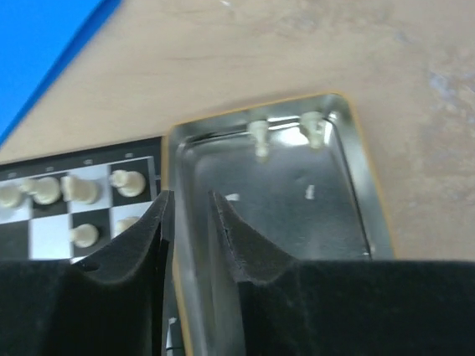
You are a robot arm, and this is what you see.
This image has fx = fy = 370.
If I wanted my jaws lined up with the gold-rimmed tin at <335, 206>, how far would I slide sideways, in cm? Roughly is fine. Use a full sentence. With respect to the gripper tips, the lateral displacement of the gold-rimmed tin at <335, 206> is 10 centimeters right.
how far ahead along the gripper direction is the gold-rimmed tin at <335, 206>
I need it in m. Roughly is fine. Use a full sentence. Projected onto the approach axis, the distance from the fingertips to the gold-rimmed tin at <335, 206> comes to 0.05 meters.
